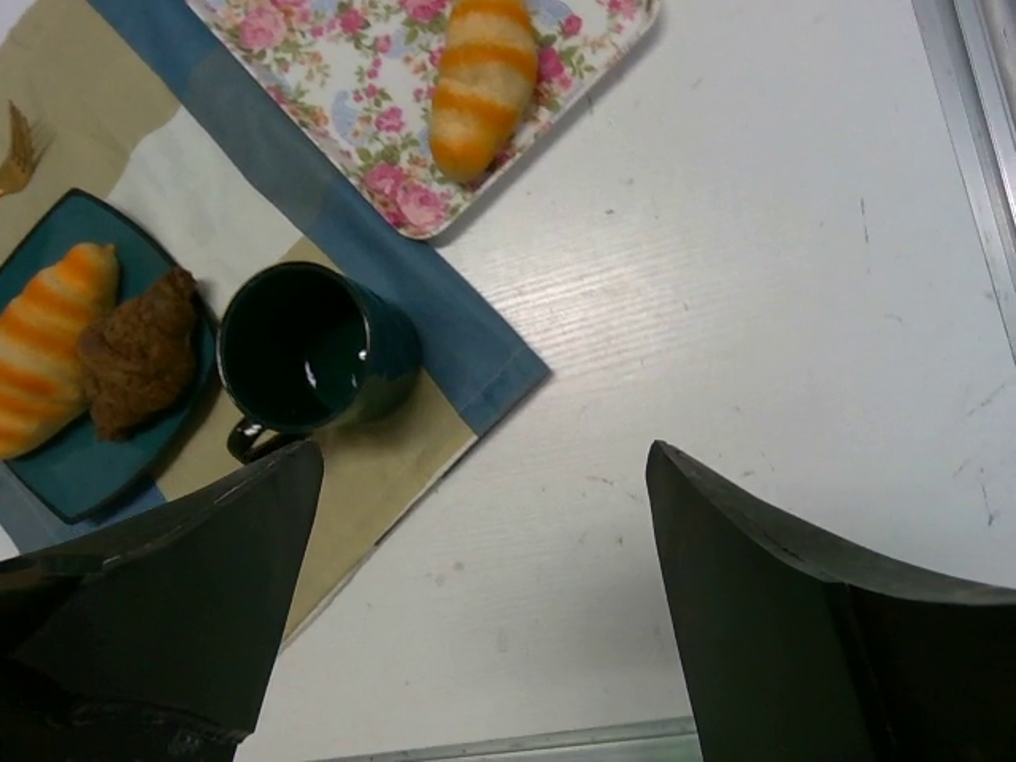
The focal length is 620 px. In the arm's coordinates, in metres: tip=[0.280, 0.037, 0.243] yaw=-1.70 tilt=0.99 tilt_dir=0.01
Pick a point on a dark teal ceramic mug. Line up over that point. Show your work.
Dark teal ceramic mug: pixel (310, 357)
Going straight down, the gripper lands at: (578, 449)
Offset right in the picture ≈ -0.170 m
Offset up in the picture ≈ 0.058 m
Picture right, in the arm's axes = (cos(yaw), sin(yaw)) = (cos(-1.70), sin(-1.70)) = (-0.129, -0.992)
Picture up, in the arm's axes = (-sin(yaw), cos(yaw)) = (0.992, -0.129)
Move = offset right × picture right + offset up × picture up = -0.170 × (-0.129, -0.992) + 0.058 × (0.992, -0.129) = (0.079, 0.161) m
New position = tip + move = (0.280, 0.037) + (0.079, 0.161) = (0.359, 0.198) m
Distance to move = √(0.079² + 0.161²) = 0.179 m
Lined up to begin with (within 0.02 m)? 0.179 ≥ 0.02, so no
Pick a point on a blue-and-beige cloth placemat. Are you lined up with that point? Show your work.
Blue-and-beige cloth placemat: pixel (367, 238)
Going straight down, the gripper lands at: (578, 449)
Offset right in the picture ≈ -0.132 m
Offset up in the picture ≈ 0.133 m
Picture right, in the arm's axes = (cos(yaw), sin(yaw)) = (cos(-1.70), sin(-1.70)) = (-0.129, -0.992)
Picture up, in the arm's axes = (-sin(yaw), cos(yaw)) = (0.992, -0.129)
Move = offset right × picture right + offset up × picture up = -0.132 × (-0.129, -0.992) + 0.133 × (0.992, -0.129) = (0.149, 0.114) m
New position = tip + move = (0.280, 0.037) + (0.149, 0.114) = (0.429, 0.151) m
Distance to move = √(0.149² + 0.114²) = 0.188 m
Lined up (within 0.02 m)? 0.188 ≥ 0.02, so no
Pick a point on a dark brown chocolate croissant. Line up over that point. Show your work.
Dark brown chocolate croissant: pixel (145, 351)
Going straight down, the gripper lands at: (578, 449)
Offset right in the picture ≈ -0.258 m
Offset up in the picture ≈ 0.058 m
Picture right, in the arm's axes = (cos(yaw), sin(yaw)) = (cos(-1.70), sin(-1.70)) = (-0.129, -0.992)
Picture up, in the arm's axes = (-sin(yaw), cos(yaw)) = (0.992, -0.129)
Move = offset right × picture right + offset up × picture up = -0.258 × (-0.129, -0.992) + 0.058 × (0.992, -0.129) = (0.091, 0.248) m
New position = tip + move = (0.280, 0.037) + (0.091, 0.248) = (0.371, 0.285) m
Distance to move = √(0.091² + 0.248²) = 0.264 m
Lined up to begin with (within 0.02 m)? 0.264 ≥ 0.02, so no
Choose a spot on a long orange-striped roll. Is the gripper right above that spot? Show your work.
Long orange-striped roll: pixel (480, 72)
Going straight down, the gripper lands at: (578, 449)
Offset right in the picture ≈ -0.050 m
Offset up in the picture ≈ 0.217 m
Picture right, in the arm's axes = (cos(yaw), sin(yaw)) = (cos(-1.70), sin(-1.70)) = (-0.129, -0.992)
Picture up, in the arm's axes = (-sin(yaw), cos(yaw)) = (0.992, -0.129)
Move = offset right × picture right + offset up × picture up = -0.050 × (-0.129, -0.992) + 0.217 × (0.992, -0.129) = (0.222, 0.022) m
New position = tip + move = (0.280, 0.037) + (0.222, 0.022) = (0.502, 0.059) m
Distance to move = √(0.222² + 0.022²) = 0.223 m
Lined up (within 0.02 m)? 0.223 ≥ 0.02, so no
